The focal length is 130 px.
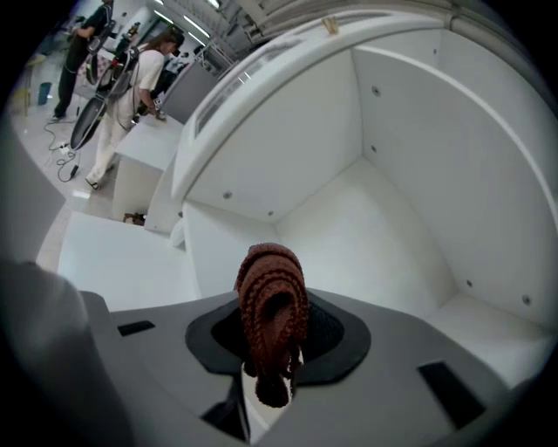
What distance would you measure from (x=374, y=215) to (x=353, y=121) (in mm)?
188

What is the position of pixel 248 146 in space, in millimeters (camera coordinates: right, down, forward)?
(-42, -99, 155)

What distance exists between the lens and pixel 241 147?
0.500 feet

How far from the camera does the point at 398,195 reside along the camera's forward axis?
22.3 centimetres

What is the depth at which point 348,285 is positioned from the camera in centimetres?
25.1

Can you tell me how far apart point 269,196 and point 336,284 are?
23.8 centimetres

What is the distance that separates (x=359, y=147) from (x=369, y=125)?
0.066m

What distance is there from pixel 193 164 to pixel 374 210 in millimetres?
333

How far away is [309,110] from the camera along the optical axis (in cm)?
14.3

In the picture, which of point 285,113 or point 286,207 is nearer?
point 285,113

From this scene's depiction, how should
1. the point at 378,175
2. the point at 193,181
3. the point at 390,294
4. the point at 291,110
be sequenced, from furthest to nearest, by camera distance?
the point at 378,175 → the point at 390,294 → the point at 193,181 → the point at 291,110

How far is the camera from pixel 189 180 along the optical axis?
154mm

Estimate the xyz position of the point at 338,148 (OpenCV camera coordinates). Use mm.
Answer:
(113, -143, 225)

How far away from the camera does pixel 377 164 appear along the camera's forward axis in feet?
0.785

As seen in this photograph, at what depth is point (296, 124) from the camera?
0.156 metres

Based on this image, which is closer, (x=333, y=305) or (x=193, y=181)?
(x=333, y=305)

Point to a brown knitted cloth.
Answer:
(272, 300)

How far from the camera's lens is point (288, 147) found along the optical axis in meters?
0.182
